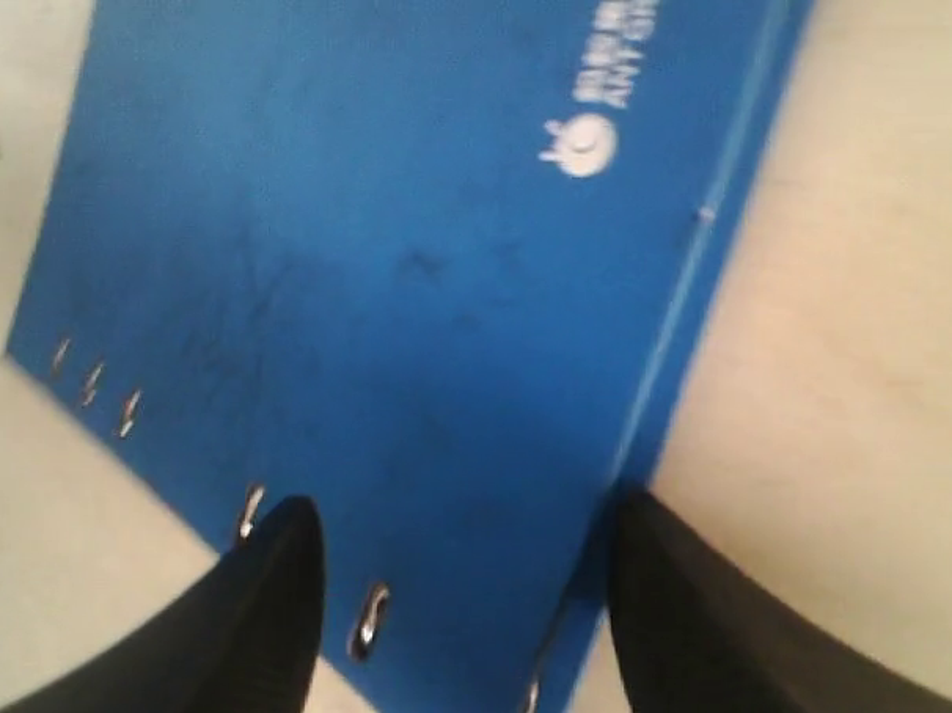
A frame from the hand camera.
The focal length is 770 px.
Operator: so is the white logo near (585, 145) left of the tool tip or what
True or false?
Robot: false
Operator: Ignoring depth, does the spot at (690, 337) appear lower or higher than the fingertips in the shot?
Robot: higher
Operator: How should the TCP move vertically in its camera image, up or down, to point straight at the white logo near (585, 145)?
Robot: up
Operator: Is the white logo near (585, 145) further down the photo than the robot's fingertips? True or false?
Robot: false
